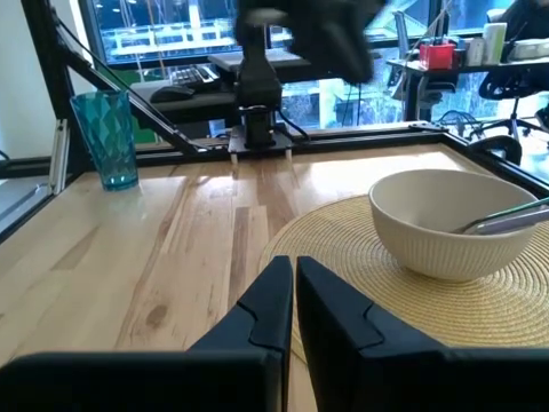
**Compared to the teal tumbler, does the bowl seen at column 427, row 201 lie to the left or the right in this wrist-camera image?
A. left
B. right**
B

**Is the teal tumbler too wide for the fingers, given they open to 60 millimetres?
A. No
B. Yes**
B

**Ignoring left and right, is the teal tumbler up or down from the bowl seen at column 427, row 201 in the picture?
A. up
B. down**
A

